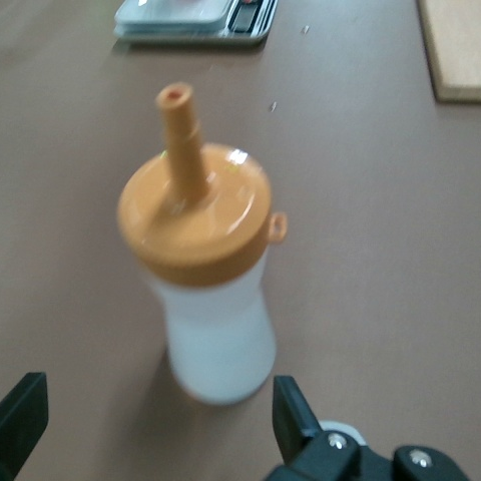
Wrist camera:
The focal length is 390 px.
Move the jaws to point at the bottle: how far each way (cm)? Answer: Right 1.4 cm, up 6.9 cm.
